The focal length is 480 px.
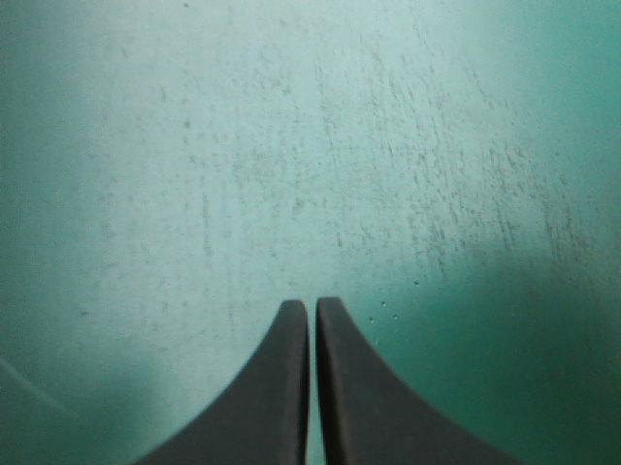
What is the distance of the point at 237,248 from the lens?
0.255 m

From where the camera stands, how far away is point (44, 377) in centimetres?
20.1

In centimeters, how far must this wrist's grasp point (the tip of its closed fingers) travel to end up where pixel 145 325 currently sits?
13.1

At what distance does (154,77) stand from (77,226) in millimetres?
94

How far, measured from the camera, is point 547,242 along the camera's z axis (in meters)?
0.366

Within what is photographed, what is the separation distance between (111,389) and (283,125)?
17.0 cm

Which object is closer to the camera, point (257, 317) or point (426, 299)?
point (257, 317)

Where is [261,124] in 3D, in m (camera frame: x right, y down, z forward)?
(-0.027, -0.050, 0.287)

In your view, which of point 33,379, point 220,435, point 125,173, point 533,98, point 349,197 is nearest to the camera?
point 220,435

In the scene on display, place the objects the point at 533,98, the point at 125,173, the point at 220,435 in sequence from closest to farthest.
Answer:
the point at 220,435
the point at 125,173
the point at 533,98

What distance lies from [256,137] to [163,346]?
0.127 meters

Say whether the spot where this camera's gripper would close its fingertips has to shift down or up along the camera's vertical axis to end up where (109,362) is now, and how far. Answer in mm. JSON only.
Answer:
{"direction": "down", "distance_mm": 37}

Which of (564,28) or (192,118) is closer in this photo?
(192,118)

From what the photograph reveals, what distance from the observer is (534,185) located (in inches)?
14.96

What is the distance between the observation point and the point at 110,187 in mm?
237

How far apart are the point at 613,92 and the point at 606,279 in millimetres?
205

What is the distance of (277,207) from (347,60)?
0.128 meters

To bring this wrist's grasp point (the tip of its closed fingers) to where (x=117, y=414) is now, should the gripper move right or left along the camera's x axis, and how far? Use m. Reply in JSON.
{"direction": "left", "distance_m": 0.082}

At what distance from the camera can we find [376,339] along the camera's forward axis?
27.5cm

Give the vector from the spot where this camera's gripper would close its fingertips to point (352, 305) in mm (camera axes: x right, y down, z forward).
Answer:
(25, 24, 155)

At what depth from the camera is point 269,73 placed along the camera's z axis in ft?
0.989

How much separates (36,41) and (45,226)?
9.7 cm

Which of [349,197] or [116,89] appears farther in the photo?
[349,197]

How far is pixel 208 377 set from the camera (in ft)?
0.750

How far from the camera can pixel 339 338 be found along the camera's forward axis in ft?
0.309

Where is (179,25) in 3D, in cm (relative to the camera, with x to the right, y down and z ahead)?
(-7.4, -10.8, 28.4)

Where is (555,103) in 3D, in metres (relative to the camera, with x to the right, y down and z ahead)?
(0.220, -0.093, 0.428)
